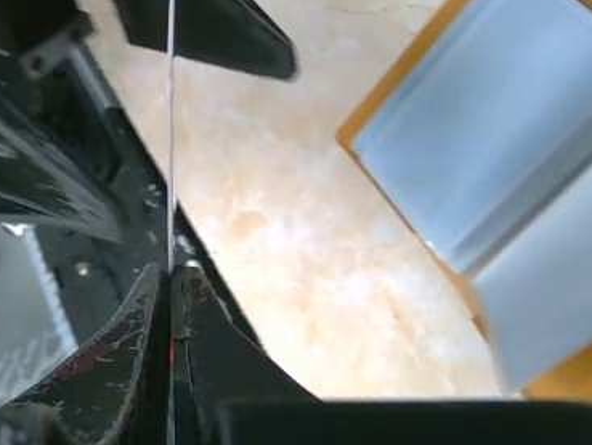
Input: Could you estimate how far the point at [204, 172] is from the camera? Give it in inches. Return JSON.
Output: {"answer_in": 14.9}
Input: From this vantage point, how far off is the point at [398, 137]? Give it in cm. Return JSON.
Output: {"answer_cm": 28.1}
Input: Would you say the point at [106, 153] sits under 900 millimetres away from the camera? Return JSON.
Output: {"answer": true}
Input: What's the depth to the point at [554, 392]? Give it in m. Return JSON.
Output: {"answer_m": 0.222}
